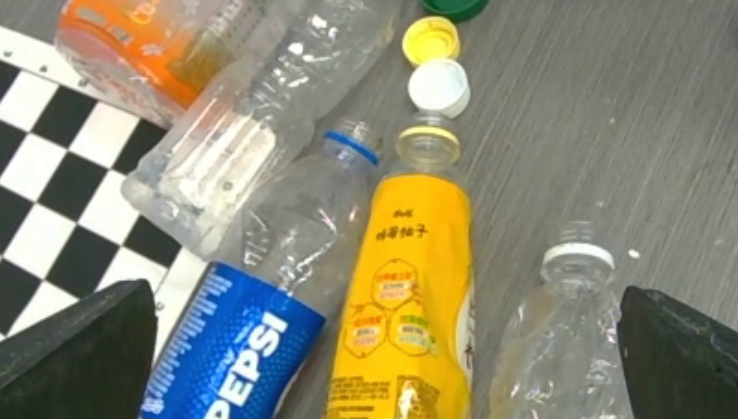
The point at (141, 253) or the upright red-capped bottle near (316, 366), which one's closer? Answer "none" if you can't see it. none
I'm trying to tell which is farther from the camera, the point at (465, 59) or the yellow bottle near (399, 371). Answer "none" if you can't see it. The point at (465, 59)
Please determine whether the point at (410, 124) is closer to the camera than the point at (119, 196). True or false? True
